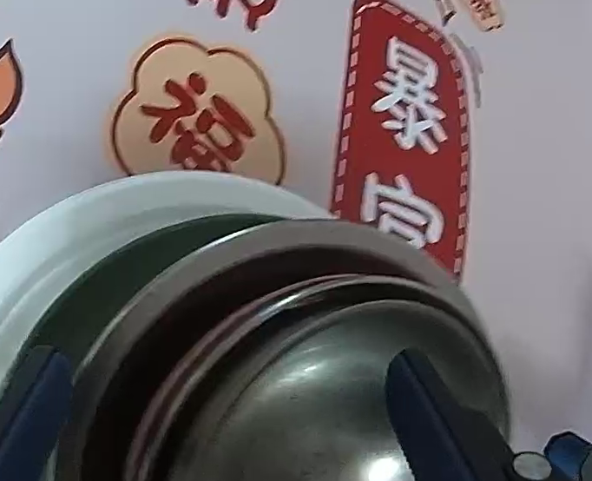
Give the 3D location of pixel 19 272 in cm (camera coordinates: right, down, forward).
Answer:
(-9.3, 1.1, 16.3)

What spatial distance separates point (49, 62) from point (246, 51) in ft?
0.318

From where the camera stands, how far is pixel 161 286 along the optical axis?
0.422 ft

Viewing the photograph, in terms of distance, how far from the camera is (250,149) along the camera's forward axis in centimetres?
24.1

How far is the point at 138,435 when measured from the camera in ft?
0.370

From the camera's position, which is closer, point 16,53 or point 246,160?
point 16,53

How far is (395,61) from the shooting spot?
0.303 m

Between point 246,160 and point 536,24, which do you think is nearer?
point 246,160

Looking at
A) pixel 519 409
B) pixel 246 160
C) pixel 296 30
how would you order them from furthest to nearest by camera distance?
pixel 519 409 > pixel 296 30 > pixel 246 160

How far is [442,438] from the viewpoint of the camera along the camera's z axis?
92 mm

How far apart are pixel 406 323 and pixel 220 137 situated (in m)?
0.134

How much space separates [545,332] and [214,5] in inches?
11.43

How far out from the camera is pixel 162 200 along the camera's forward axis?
19.6 cm

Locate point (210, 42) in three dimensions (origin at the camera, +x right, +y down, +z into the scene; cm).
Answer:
(-3.9, -9.5, 24.1)

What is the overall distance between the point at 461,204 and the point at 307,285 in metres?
0.203

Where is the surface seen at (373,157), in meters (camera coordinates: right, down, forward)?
(0.042, -0.043, 0.278)

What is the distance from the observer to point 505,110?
0.353m

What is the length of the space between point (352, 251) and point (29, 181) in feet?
0.416

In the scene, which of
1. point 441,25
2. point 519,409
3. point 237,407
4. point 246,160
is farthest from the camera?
point 441,25

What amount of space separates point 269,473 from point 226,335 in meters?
0.035

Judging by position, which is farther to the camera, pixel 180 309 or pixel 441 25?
pixel 441 25

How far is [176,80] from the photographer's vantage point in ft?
0.749

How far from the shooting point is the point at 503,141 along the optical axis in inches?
13.54
